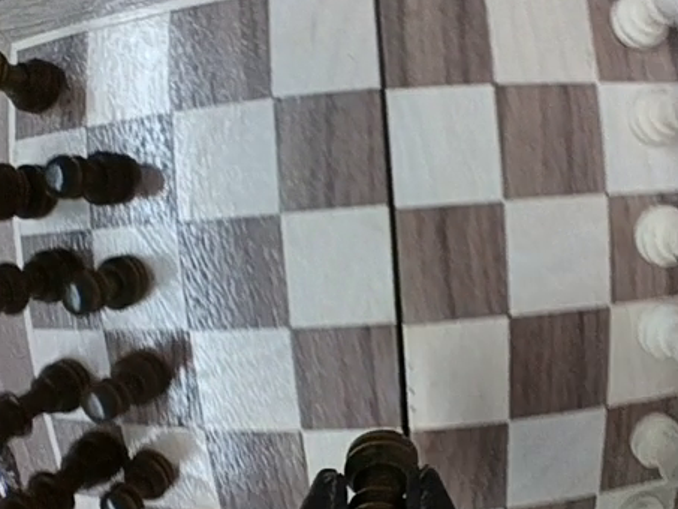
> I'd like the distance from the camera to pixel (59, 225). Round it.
0.14 meters
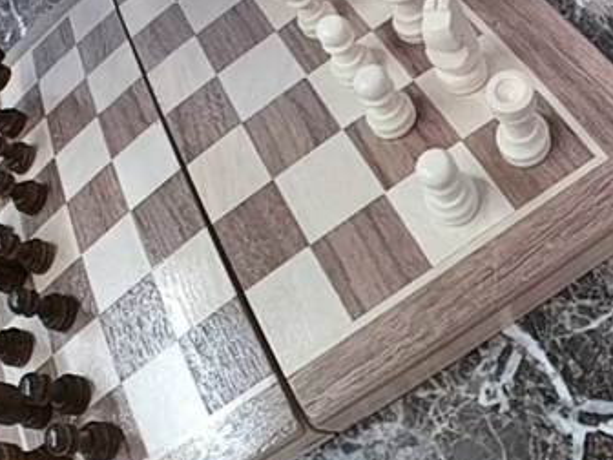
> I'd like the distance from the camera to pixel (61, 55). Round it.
0.31 meters
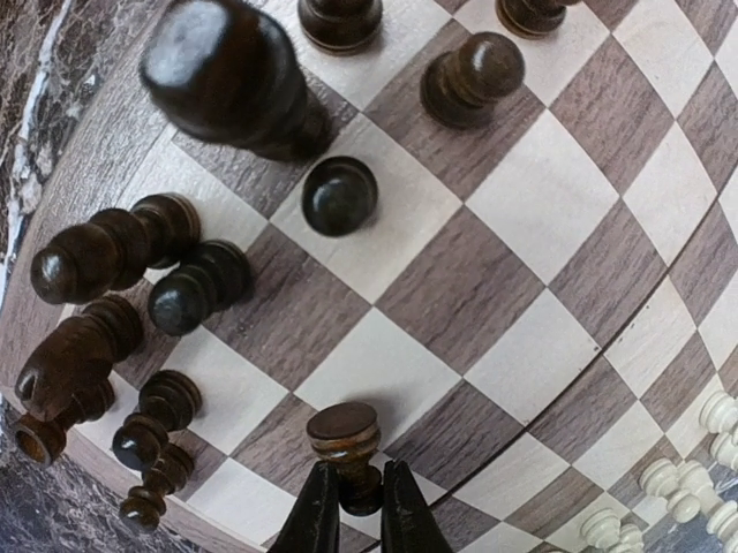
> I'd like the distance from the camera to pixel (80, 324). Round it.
0.07 meters
